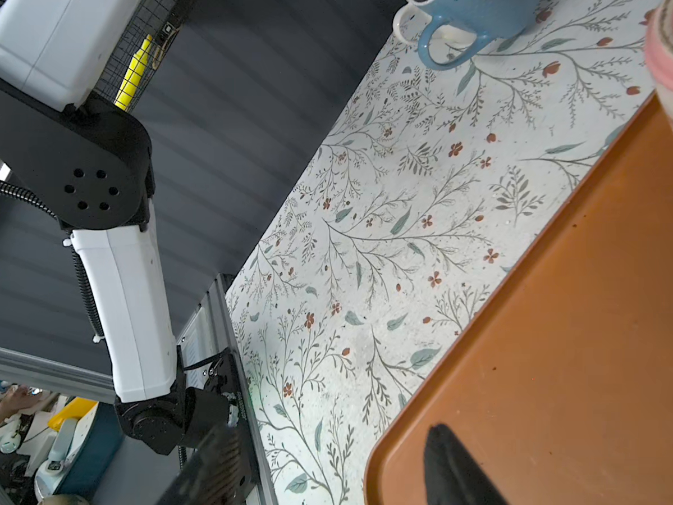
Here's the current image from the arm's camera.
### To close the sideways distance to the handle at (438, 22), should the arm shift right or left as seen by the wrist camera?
right

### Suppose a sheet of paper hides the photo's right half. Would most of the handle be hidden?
yes

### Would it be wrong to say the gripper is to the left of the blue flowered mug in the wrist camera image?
no

